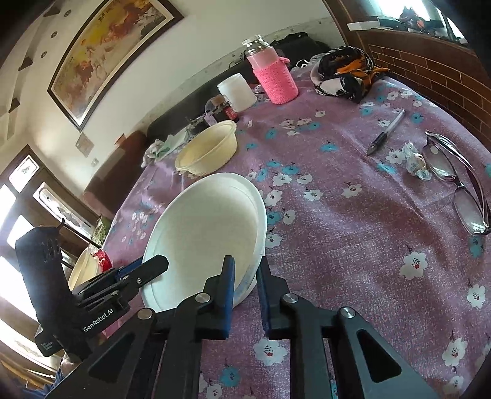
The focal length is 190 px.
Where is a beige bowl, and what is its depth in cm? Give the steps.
Pixel: (200, 164)
Opposite edges: (186, 171), (236, 127)
Size in pixels = sqrt((236 - 186)^2 + (171 - 127)^2) = 67 px
True size ≈ 11.9 cm
Depth = focal length * true size / size in pixels = 190 * 11.9 / 67 = 33.7 cm
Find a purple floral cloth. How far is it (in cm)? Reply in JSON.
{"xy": [374, 238], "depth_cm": 13.0}
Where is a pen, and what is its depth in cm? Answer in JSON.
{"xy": [377, 143], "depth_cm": 18.0}
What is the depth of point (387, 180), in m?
0.149
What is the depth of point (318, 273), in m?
0.142
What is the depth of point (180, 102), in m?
1.489
